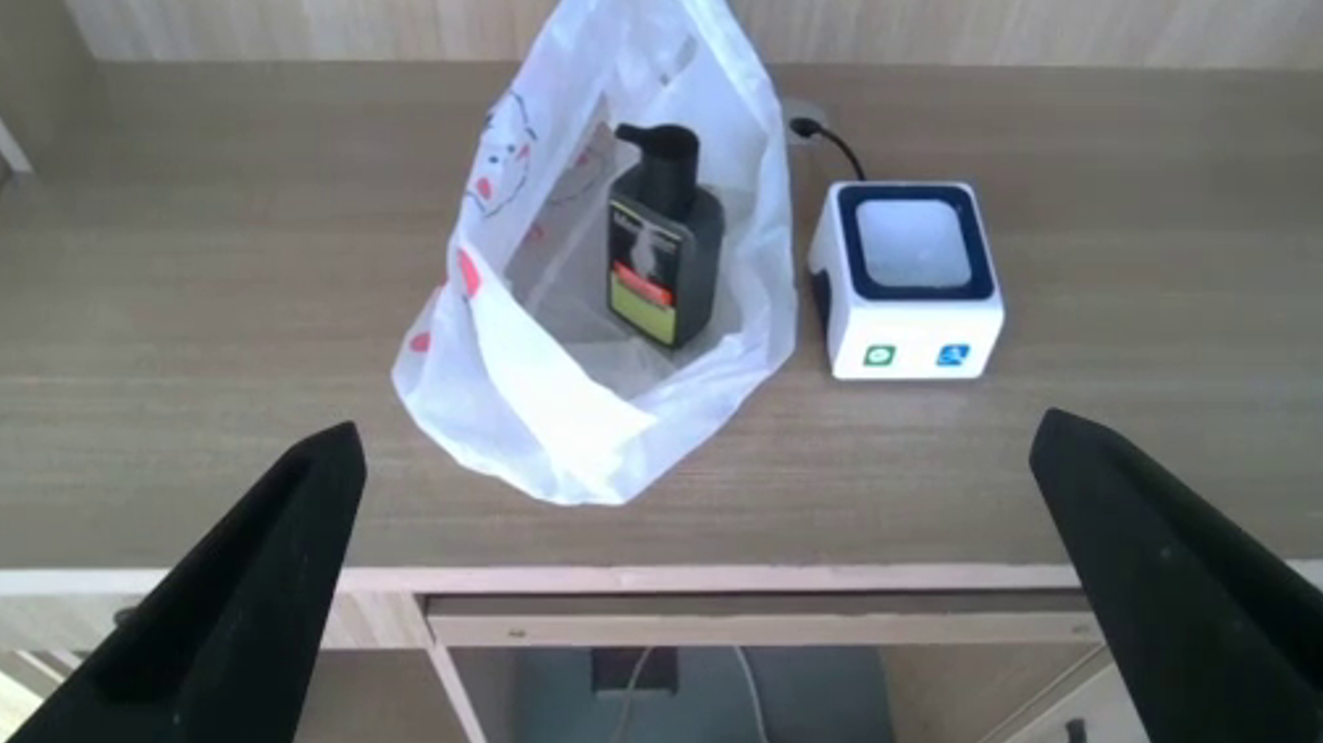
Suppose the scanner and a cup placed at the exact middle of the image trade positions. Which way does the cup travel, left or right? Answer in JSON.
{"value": "right"}
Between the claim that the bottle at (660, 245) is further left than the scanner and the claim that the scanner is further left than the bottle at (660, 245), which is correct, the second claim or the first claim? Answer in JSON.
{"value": "the first claim"}
